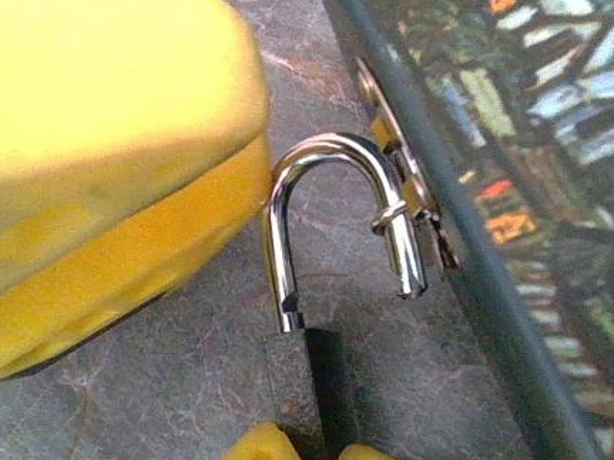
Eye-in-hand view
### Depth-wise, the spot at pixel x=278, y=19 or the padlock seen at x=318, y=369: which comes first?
the padlock seen at x=318, y=369

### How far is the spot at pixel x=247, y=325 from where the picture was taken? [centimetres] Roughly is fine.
13 cm

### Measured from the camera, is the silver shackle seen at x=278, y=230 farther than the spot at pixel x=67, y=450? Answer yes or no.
no

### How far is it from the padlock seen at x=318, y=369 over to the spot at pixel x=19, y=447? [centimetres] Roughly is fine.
9 cm

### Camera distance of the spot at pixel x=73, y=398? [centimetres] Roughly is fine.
14 cm

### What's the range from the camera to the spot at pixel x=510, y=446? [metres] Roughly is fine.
0.11 m

